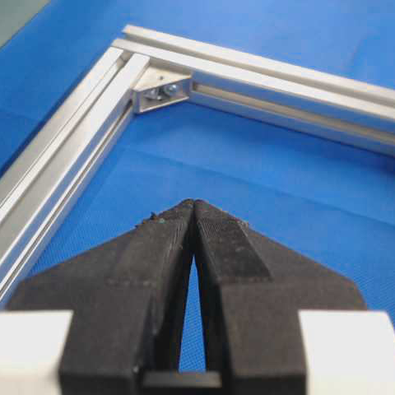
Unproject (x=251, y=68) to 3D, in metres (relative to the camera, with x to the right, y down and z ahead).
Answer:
(0.034, -0.082, 0.335)

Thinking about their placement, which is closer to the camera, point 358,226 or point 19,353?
point 19,353

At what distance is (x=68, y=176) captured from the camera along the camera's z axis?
0.272m

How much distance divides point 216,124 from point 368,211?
109mm

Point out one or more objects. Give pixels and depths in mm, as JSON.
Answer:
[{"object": "corner bracket", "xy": [159, 89], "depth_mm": 331}]

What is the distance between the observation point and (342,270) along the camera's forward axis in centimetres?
27.1

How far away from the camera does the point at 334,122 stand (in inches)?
12.85

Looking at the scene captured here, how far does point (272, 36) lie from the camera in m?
0.411

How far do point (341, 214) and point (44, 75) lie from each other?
220 millimetres

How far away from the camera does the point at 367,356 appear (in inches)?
2.45

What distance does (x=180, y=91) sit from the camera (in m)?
0.338

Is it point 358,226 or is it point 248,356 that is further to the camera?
point 358,226

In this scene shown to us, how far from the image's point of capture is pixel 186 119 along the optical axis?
0.340 metres

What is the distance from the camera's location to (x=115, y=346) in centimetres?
6.3

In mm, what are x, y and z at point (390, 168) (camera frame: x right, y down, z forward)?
(118, -18, 322)

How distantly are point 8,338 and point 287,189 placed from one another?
0.254m

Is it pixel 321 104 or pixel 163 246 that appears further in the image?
pixel 321 104

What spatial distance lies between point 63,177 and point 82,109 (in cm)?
5.8
